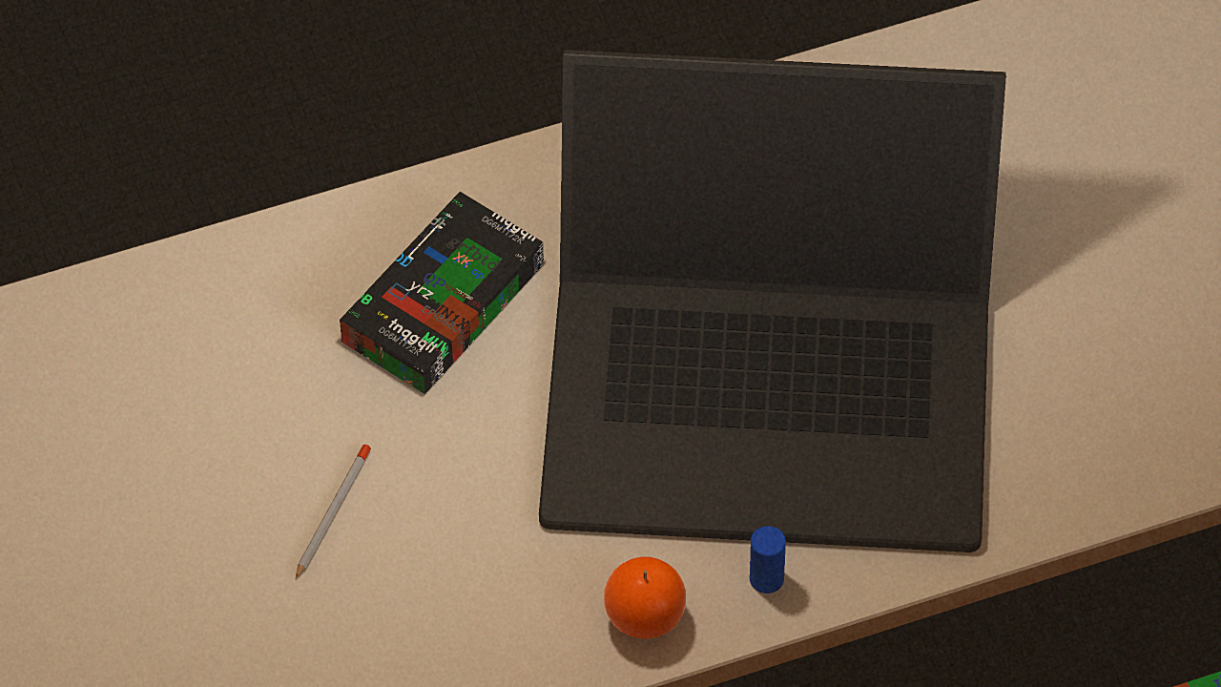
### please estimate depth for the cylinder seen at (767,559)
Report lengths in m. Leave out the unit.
3.65

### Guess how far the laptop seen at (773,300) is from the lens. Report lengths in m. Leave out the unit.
3.83

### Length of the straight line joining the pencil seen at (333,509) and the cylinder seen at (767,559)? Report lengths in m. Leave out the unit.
0.36

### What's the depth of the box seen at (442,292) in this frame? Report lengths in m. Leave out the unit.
3.81

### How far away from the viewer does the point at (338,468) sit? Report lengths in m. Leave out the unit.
3.76

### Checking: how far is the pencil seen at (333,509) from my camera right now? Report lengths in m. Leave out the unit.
3.73

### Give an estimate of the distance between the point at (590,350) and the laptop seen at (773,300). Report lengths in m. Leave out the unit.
0.16

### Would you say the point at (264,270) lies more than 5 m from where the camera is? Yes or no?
no

